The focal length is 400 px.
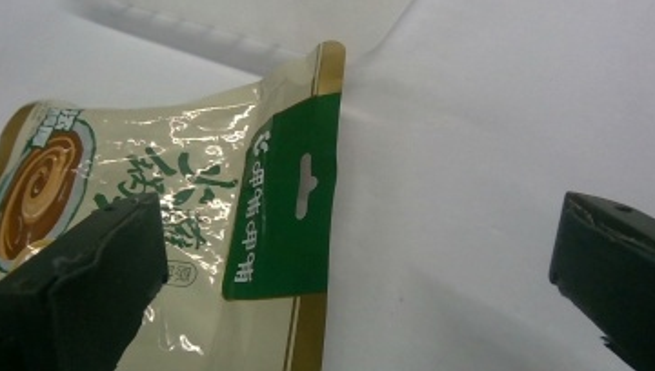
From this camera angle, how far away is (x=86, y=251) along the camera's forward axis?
0.064 metres

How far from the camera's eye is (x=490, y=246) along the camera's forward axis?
142 mm

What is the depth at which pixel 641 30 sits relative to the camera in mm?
188

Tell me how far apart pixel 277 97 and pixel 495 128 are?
0.094 meters

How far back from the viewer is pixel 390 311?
135 millimetres

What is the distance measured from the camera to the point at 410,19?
0.214 m

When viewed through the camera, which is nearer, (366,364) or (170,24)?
(366,364)

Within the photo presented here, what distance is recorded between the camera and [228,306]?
138 millimetres

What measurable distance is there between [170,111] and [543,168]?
6.41 inches

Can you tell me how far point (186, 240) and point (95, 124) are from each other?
0.075m

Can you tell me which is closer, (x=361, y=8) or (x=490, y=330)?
(x=490, y=330)

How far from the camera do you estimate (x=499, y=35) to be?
0.198 metres

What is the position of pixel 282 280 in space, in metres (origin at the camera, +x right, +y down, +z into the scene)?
(-0.014, 0.030, 0.125)

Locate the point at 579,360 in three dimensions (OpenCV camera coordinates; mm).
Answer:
(77, 53, 121)

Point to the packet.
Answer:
[166,228]

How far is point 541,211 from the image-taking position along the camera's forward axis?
0.146 m

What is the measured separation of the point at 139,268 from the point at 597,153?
16.6 centimetres

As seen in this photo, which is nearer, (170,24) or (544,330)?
(544,330)
